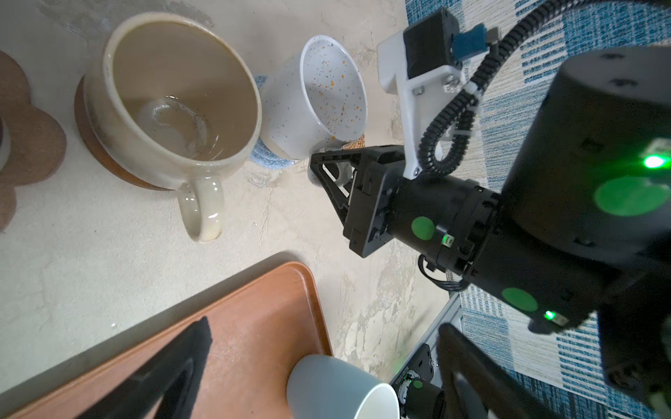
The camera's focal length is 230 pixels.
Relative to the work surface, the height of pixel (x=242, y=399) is 0.0 inches.
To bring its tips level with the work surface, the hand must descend 6.9 inches.
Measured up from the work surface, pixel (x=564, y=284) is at 9.4 inches.
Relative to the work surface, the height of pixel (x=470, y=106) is 8.1 inches.
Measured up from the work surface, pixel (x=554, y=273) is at 9.3 inches.
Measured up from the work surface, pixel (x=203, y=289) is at 0.0 inches.
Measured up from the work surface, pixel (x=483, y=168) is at 3.7 inches.
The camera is 9.8 inches above the work surface.
